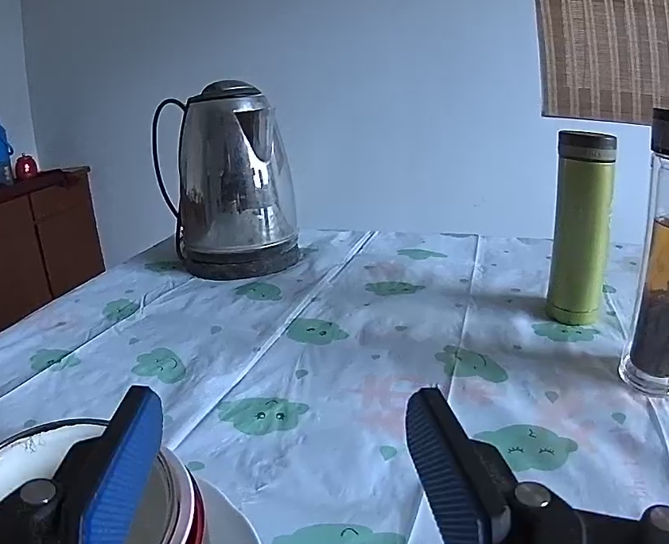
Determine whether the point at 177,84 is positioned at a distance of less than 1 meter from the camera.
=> No
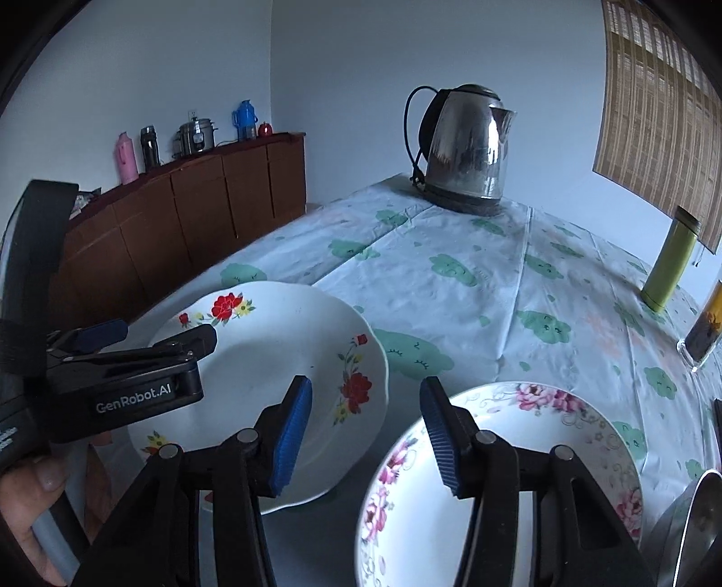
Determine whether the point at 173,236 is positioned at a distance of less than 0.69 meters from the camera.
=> No
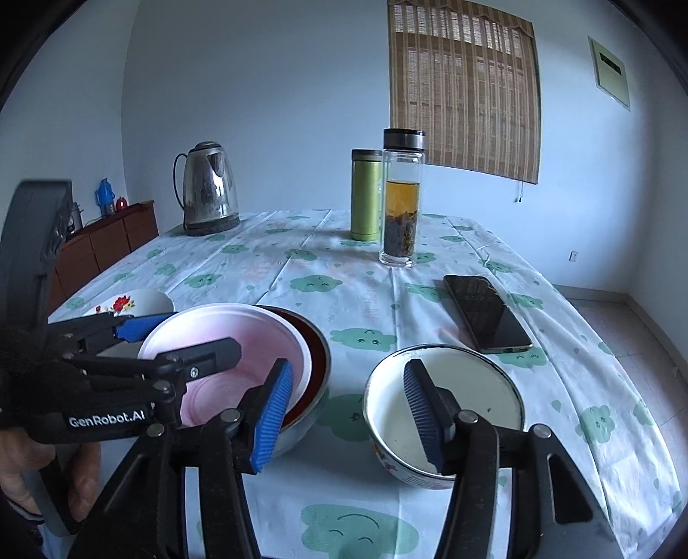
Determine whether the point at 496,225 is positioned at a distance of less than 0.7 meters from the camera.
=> No
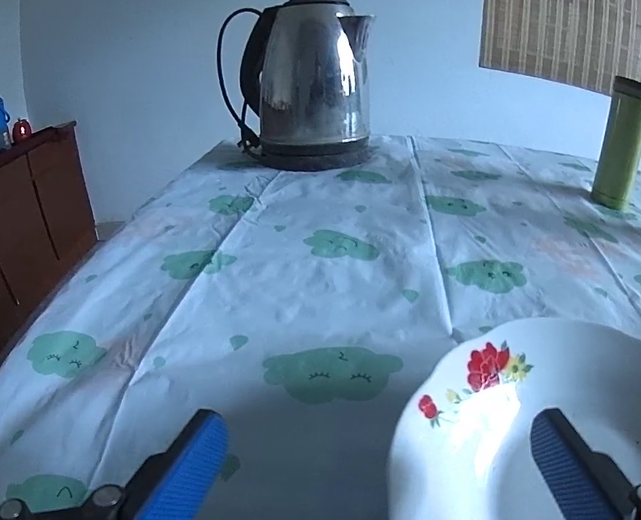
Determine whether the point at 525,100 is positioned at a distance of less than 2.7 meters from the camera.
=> Yes
